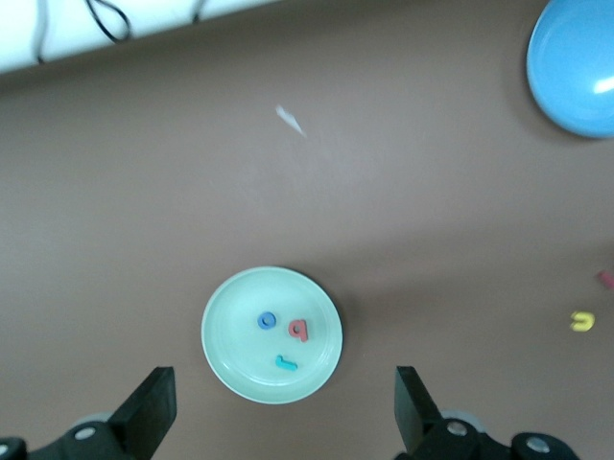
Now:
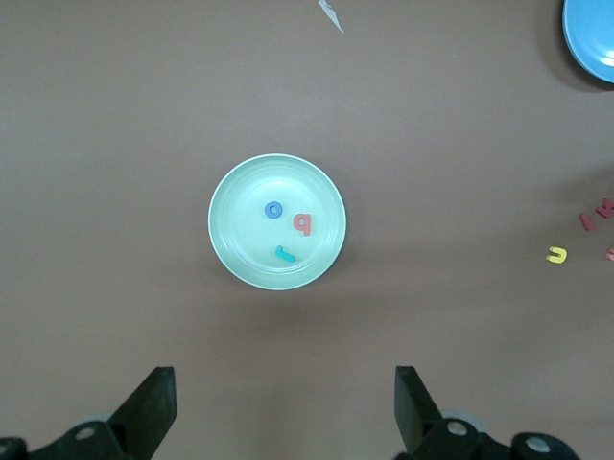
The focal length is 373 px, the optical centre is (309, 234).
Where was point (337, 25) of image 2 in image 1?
[297, 129]
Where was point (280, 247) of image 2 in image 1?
[280, 357]
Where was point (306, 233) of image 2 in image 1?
[304, 339]
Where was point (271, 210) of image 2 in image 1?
[265, 320]
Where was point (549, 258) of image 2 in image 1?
[574, 327]
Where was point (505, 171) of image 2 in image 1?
[503, 243]
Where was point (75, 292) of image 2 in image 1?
hidden
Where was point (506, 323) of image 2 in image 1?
[539, 404]
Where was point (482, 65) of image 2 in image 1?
[456, 141]
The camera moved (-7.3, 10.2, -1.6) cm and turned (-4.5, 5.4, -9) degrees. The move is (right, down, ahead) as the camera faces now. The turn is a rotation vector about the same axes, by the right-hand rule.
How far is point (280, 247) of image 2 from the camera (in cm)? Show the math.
In image 1: (280, 357)
Lens distortion: small
Corrected for the turn = (280, 357) rotated by (4.5, -5.4, 9) degrees = (229, 318)
Shift in y = 318 - 247 = 71 px
Pixels from centre = 318 - 234 = 84 px
Depth = (focal length * move down - pixels from centre * move ahead) / shift = (373 * 10.2 - 84 * (-1.6)) / 71 = (3804.6 - (-134.4)) / 71 = 3939 / 71 = 55.5 cm
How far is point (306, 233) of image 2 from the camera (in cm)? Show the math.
In image 1: (304, 339)
Lens distortion: small
Corrected for the turn = (304, 339) rotated by (4.5, -5.4, 9) degrees = (255, 304)
Shift in y = 304 - 233 = 71 px
Pixels from centre = 304 - 234 = 70 px
Depth = (focal length * move down - pixels from centre * move ahead) / shift = (373 * 10.2 - 70 * (-1.6)) / 71 = (3804.6 - (-112)) / 71 = 3916.6 / 71 = 55.2 cm
